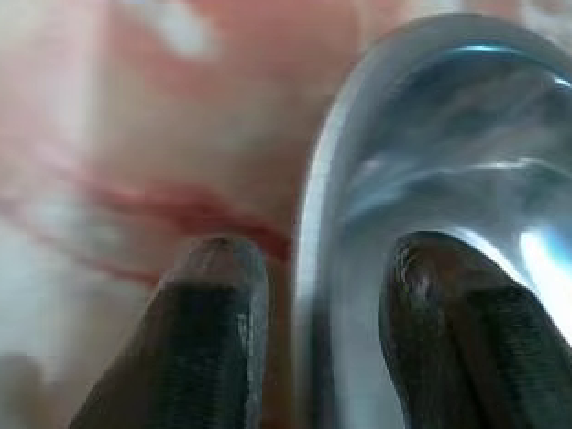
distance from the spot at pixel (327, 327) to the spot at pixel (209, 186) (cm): 6
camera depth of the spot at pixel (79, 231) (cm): 14
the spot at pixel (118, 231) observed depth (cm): 14
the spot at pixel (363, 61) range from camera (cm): 14
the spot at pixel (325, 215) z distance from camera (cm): 12
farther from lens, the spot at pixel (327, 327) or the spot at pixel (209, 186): spot at pixel (209, 186)
